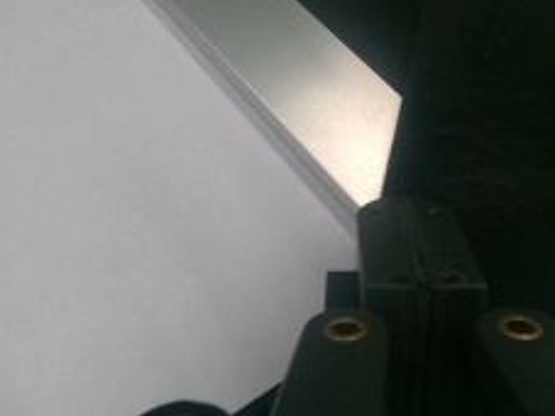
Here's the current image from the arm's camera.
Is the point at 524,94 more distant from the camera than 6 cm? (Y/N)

Y

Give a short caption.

Black gripper near a shiny metal bar

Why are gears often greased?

Grease reduces friction and wear between the gear teeth.

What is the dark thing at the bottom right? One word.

Gripper

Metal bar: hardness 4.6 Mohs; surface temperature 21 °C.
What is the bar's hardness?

The bar's hardness is 4.6 Mohs.

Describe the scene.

A shiny, flat metal bar with an angled end lies diagonally at the top, partly over a plain pale surface. A black gripper with brass-coloured rings comes in from the bottom right. The area on the right is very dark.

